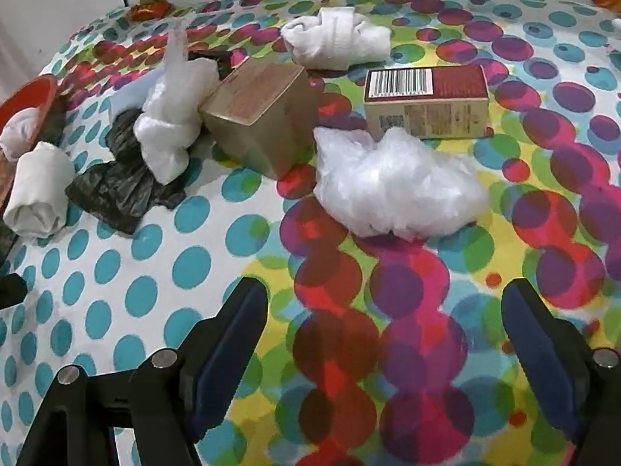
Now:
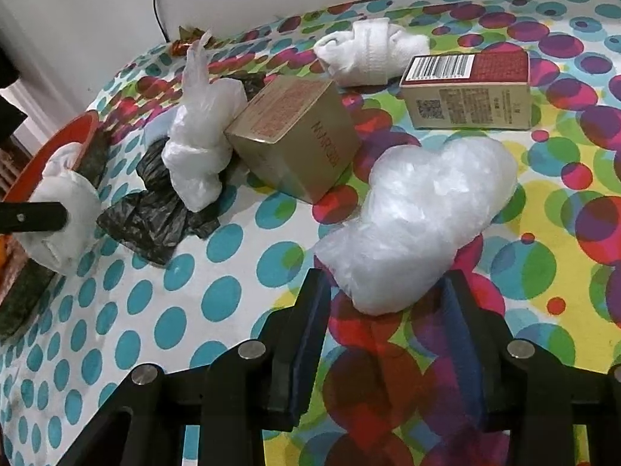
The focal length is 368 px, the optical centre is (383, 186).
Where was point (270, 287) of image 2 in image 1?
[239, 257]
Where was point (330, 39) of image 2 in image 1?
[297, 23]
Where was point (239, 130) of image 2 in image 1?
[214, 109]
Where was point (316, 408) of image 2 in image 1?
[285, 367]
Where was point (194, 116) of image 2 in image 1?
[173, 94]
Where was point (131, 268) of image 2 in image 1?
[96, 238]
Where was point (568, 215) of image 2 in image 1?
[506, 204]
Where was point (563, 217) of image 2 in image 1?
[502, 206]
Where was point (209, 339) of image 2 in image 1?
[182, 306]
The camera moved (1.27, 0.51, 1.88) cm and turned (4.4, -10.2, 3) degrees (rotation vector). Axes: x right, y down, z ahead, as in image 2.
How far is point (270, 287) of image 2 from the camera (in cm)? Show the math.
Match in image 1: (239, 257)
Lens distortion: too large to triangulate
Depth: about 15.4 cm
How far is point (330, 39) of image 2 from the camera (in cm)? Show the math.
Match in image 1: (297, 23)
Lens distortion: too large to triangulate
Depth: about 22.1 cm
